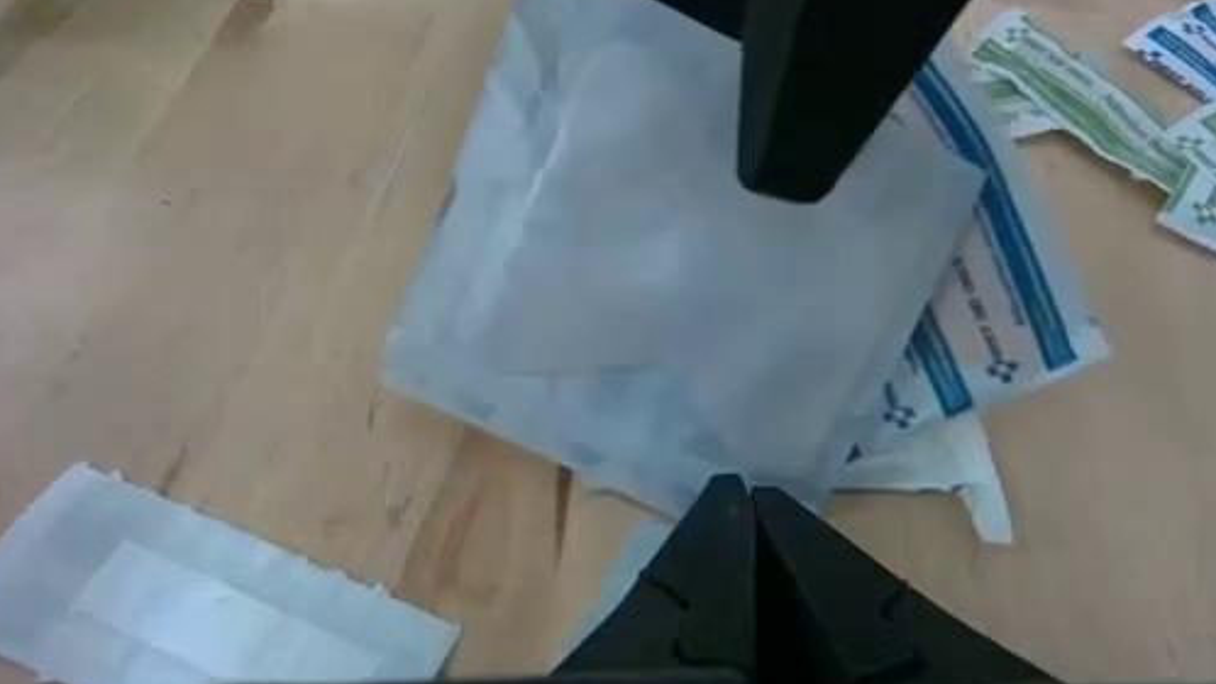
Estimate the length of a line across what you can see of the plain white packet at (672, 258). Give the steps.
True size ≈ 6.9 cm
Edges: (457, 171), (900, 351)
Size in pixels = √((900 - 457)² + (351 - 171)²) = 478 px
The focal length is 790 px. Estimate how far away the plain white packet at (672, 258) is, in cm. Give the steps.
Depth = focal length × true size / size in pixels = 790 × 6.9 / 478 = 11.4 cm
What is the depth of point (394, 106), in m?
0.16
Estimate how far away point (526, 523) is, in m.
0.11
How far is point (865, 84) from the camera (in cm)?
8.6
